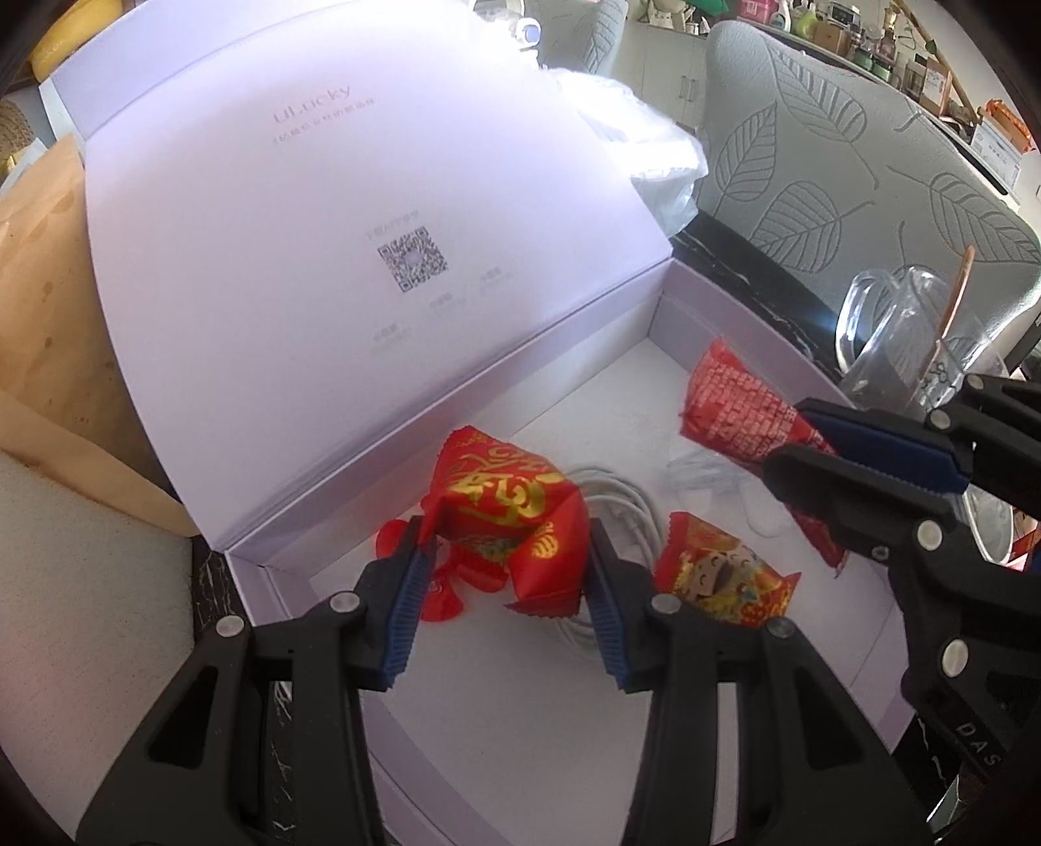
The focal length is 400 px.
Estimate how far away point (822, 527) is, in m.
0.078
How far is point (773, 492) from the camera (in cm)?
8.8
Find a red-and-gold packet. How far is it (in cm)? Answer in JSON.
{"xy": [703, 565], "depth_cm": 12.0}
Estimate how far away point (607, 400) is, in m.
0.190
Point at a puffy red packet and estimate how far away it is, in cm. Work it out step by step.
Location: (511, 515)
Endpoints: (422, 524), (588, 519)
Size in the image = √((588 - 422)² + (524 - 519)²) = 166 px
True size ≈ 4.2 cm
Depth = focal length · true size / size in the image = 400 · 4.2 / 166 = 10.1 cm
